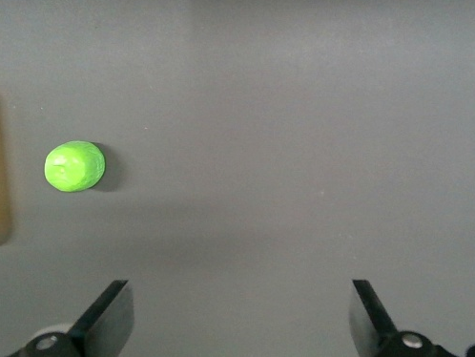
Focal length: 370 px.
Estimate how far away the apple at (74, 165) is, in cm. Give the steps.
Physical size ~ 7.4 cm
Edges: (72, 141), (77, 191)
Size in pixels = sqrt((77 - 72)**2 + (191 - 141)**2) = 50 px
Distance from the camera = focal length * physical size / size in pixels = 370 * 7.4 / 50 = 54.8 cm
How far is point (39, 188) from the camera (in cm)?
59.5
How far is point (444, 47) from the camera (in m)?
0.545
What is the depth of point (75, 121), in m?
0.574
